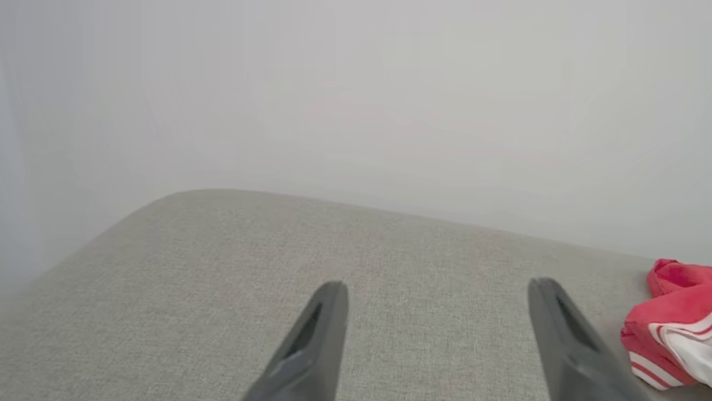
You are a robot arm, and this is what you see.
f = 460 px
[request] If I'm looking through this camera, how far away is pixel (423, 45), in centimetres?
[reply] 60.5 centimetres
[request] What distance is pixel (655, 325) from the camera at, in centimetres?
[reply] 28.0 centimetres
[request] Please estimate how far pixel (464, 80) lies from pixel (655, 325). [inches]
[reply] 16.6 inches
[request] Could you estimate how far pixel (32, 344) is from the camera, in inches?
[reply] 12.7 inches
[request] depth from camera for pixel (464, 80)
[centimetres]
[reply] 61.5 centimetres
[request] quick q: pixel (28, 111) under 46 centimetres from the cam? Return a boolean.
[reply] False
